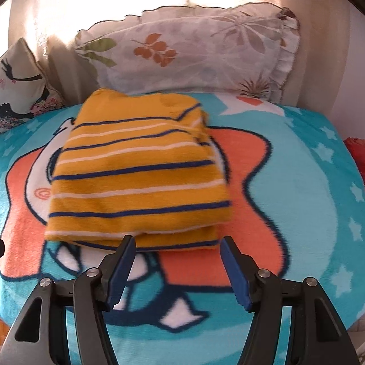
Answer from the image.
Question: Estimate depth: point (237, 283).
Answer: Point (237, 283) sits about 7.2 centimetres away.

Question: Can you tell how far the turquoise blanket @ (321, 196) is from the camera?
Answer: 20.0 centimetres or so.

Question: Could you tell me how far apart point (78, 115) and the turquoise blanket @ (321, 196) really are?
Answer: About 39.4 centimetres apart.

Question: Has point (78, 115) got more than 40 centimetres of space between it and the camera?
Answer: No

